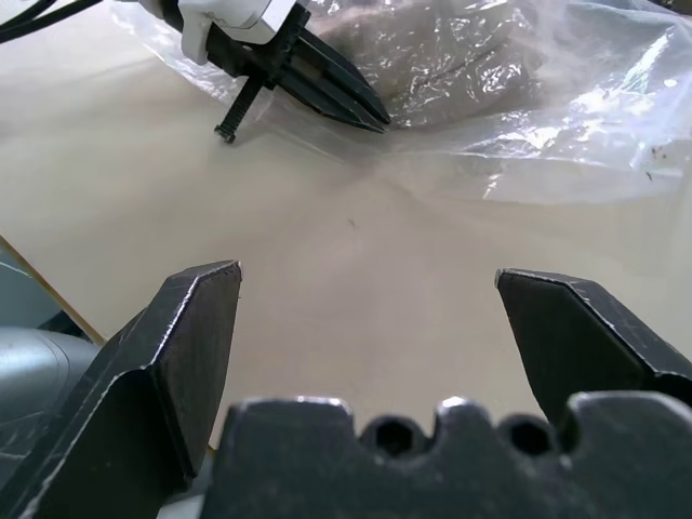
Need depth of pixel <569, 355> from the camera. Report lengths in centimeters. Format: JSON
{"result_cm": 7.4}
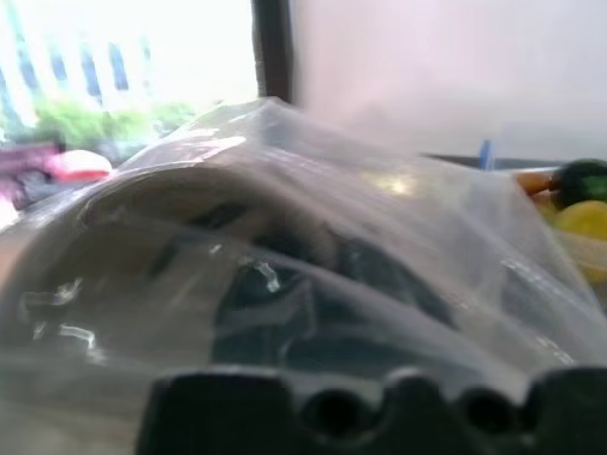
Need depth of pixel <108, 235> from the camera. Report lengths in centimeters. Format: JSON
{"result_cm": 15.0}
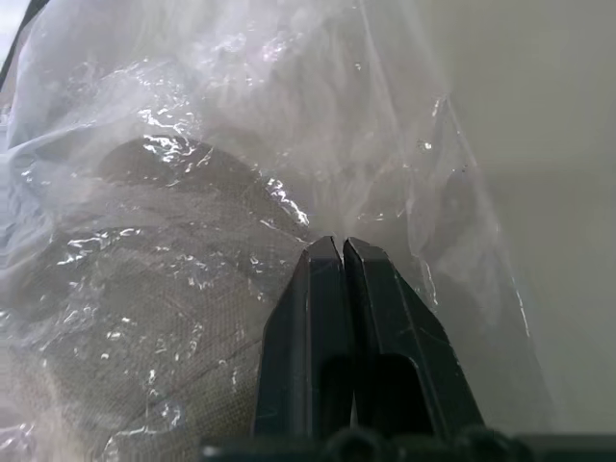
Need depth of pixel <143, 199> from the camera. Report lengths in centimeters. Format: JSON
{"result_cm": 10.8}
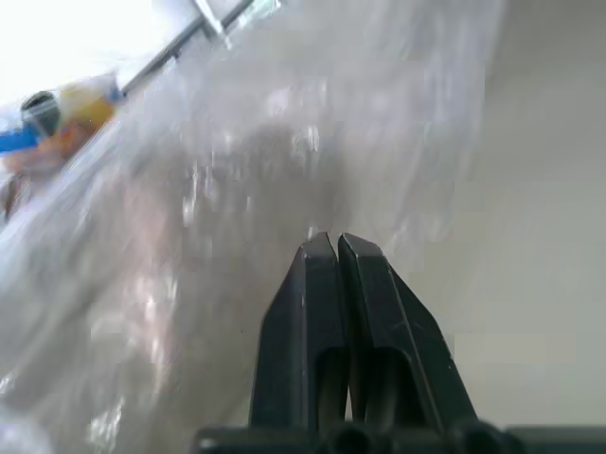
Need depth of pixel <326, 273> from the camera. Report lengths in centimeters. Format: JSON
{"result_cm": 7.3}
